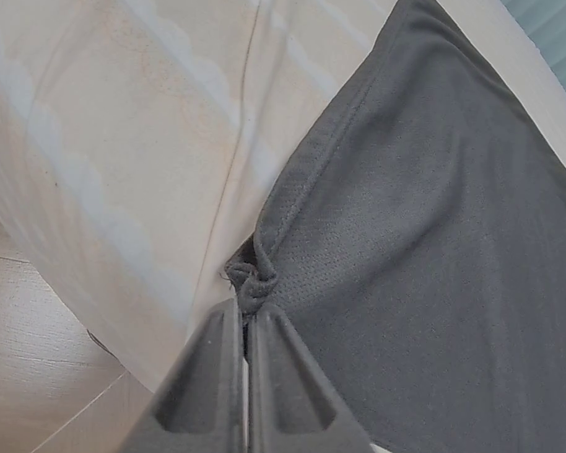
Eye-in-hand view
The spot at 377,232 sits 16 centimeters from the camera.
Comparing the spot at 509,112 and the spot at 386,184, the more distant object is the spot at 509,112.
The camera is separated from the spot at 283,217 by 14 centimeters.
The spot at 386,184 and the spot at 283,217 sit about 7 centimeters from each other.
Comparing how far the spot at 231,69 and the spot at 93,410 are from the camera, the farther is the spot at 93,410.
